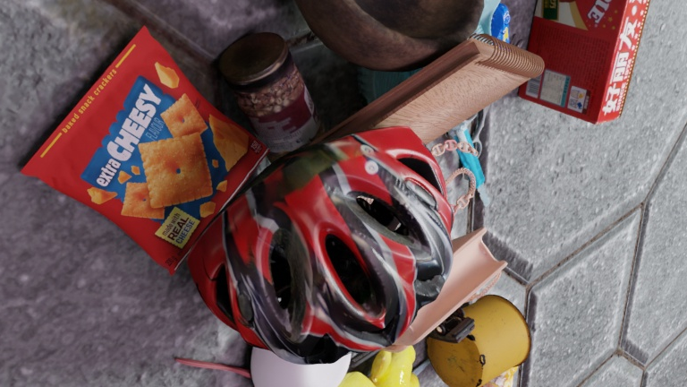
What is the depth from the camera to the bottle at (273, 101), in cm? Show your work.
Edge pixels: (241, 36), (304, 145)
Actual size parallel to the image plane ≈ 10.3 cm
Apparent size = √((304 − 241)² + (145 − 36)²) = 126 px
Focal length ≈ 820 px
Depth = focal length × actual size / apparent size = 820 × 10.3 / 126 = 67.0 cm
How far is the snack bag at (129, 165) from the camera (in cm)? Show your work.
Edge pixels: (147, 28), (29, 176)
Actual size parallel to the image plane ≈ 14.2 cm
Apparent size = √((147 − 29)² + (176 − 28)²) = 189 px
Depth = focal length × actual size / apparent size = 820 × 14.2 / 189 = 61.6 cm
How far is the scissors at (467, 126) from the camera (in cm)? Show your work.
Edge pixels: (501, 28), (476, 185)
Actual size parallel to the image plane ≈ 18.1 cm
Apparent size = √((501 − 476)² + (185 − 28)²) = 159 px
Depth = focal length × actual size / apparent size = 820 × 18.1 / 159 = 93.3 cm
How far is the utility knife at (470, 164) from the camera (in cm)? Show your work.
Edge pixels: (460, 123), (487, 206)
Actual size parallel to the image plane ≈ 10.0 cm
Apparent size = √((487 − 460)² + (206 − 123)²) = 87 px
Depth = focal length × actual size / apparent size = 820 × 10.0 / 87 = 94.3 cm
